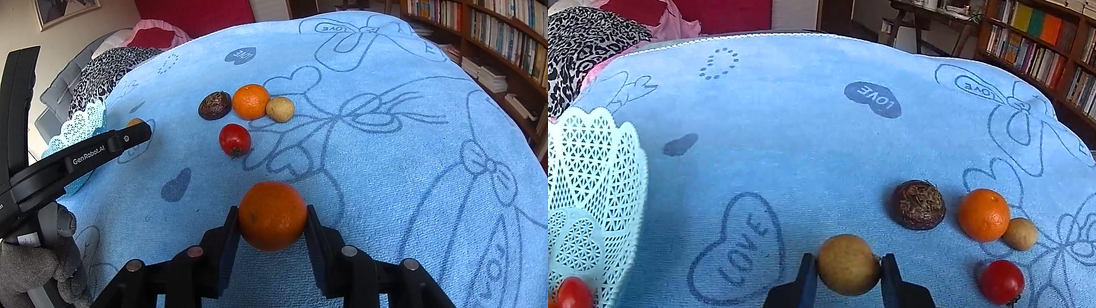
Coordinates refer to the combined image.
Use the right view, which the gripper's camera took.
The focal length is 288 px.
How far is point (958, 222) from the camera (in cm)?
20.4
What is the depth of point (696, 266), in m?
0.15
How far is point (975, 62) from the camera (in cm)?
44.5
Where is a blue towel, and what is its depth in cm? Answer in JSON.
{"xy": [802, 146], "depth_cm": 23.8}
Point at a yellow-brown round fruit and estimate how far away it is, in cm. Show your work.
Pixel: (848, 265)
Opposite edges: (844, 234), (852, 296)
Size in pixels = sqrt((852 - 844)^2 + (296 - 234)^2) = 63 px
Real size: about 2.6 cm
Distance from the camera = focal length * real size / size in pixels = 288 * 2.6 / 63 = 11.9 cm
